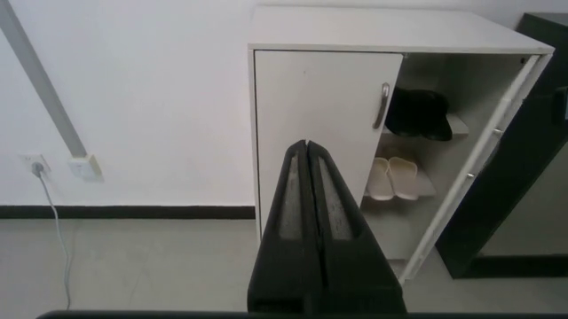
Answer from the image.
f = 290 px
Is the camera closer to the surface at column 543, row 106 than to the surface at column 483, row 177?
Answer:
Yep
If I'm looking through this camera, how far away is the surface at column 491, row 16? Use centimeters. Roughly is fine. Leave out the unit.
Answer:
70
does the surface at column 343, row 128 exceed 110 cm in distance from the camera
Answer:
Nope
